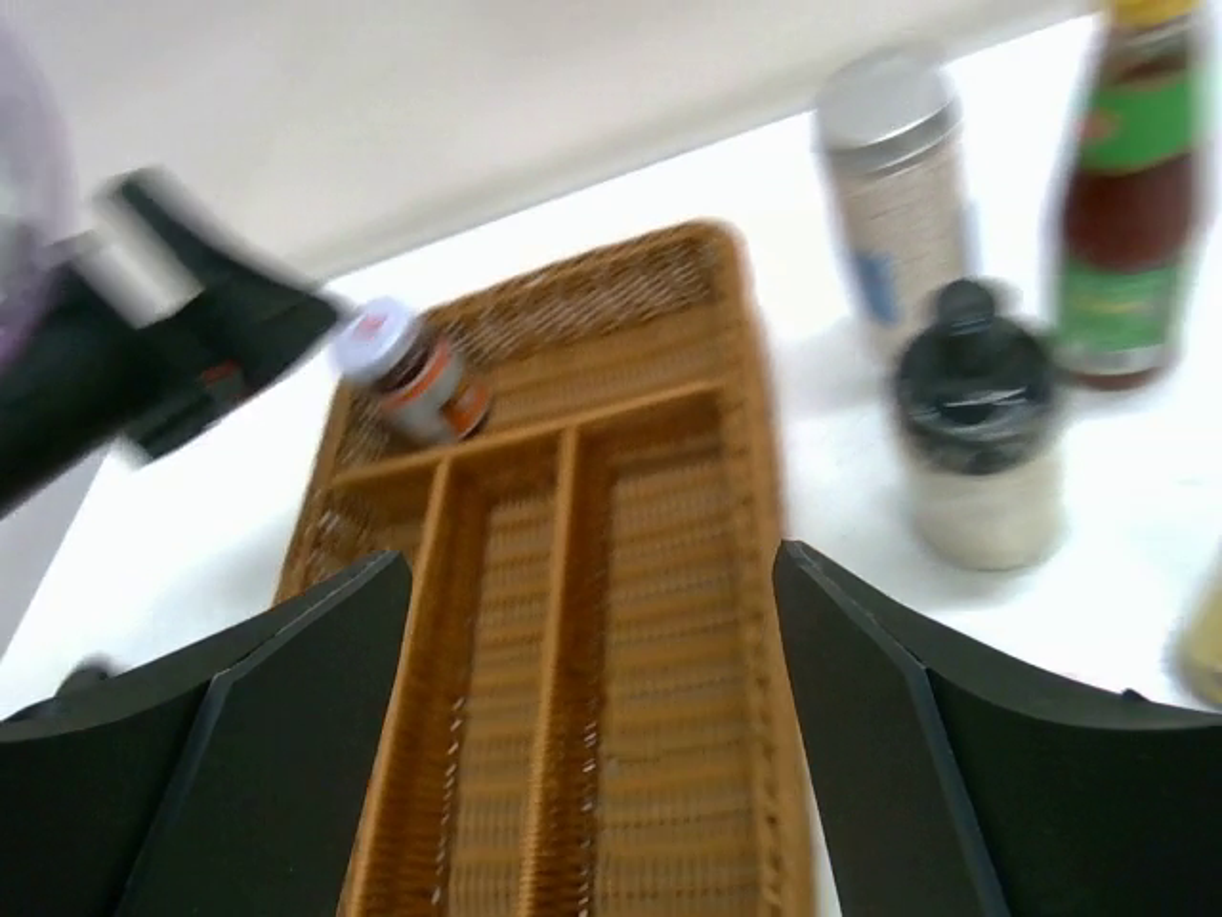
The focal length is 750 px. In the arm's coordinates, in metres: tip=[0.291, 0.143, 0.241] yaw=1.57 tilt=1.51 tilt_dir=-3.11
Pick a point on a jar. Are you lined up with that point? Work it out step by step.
Jar: at (388, 352)
Where the gripper would land if lowered vertically: (840, 792)
Offset right in the image ≈ -0.196 m
Offset up in the image ≈ 0.243 m
Image right, in the arm's axes = (cos(yaw), sin(yaw)) = (cos(1.57), sin(1.57)) = (0.001, 1.000)
Image up, in the arm's axes = (-sin(yaw), cos(yaw)) = (-1.000, 0.001)
Move = offset right × image right + offset up × image up = -0.196 × (0.001, 1.000) + 0.243 × (-1.000, 0.001) = (-0.243, -0.196) m
Target = tip + move = (0.291, 0.143) + (-0.243, -0.196) = (0.048, -0.053) m
Distance to move = √((-0.243)² + (-0.196)²) = 0.312 m
Lined up (within 0.02 m)? 0.312 ≥ 0.02, so no
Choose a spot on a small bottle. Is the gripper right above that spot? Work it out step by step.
Small bottle: at (978, 405)
Where the gripper would land if lowered vertically: (840, 792)
Offset right in the image ≈ 0.088 m
Offset up in the image ≈ 0.090 m
Image right, in the arm's axes = (cos(yaw), sin(yaw)) = (cos(1.57), sin(1.57)) = (0.001, 1.000)
Image up, in the arm's axes = (-sin(yaw), cos(yaw)) = (-1.000, 0.001)
Move = offset right × image right + offset up × image up = 0.088 × (0.001, 1.000) + 0.090 × (-1.000, 0.001) = (-0.090, 0.088) m
Target = tip + move = (0.291, 0.143) + (-0.090, 0.088) = (0.201, 0.231) m
Distance to move = √((-0.090)² + 0.088²) = 0.126 m
Lined up (within 0.02 m)? 0.126 ≥ 0.02, so no
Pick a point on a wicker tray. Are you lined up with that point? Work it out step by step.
Wicker tray: at (592, 755)
Where the gripper would land if lowered vertically: (840, 792)
Offset right in the image ≈ -0.108 m
Offset up in the image ≈ 0.026 m
Image right, in the arm's axes = (cos(yaw), sin(yaw)) = (cos(1.57), sin(1.57)) = (0.001, 1.000)
Image up, in the arm's axes = (-sin(yaw), cos(yaw)) = (-1.000, 0.001)
Move = offset right × image right + offset up × image up = -0.108 × (0.001, 1.000) + 0.026 × (-1.000, 0.001) = (-0.026, -0.108) m
Target = tip + move = (0.291, 0.143) + (-0.026, -0.108) = (0.265, 0.035) m
Distance to move = √((-0.026)² + (-0.108)²) = 0.111 m
Lined up (within 0.02 m)? 0.111 ≥ 0.02, so no
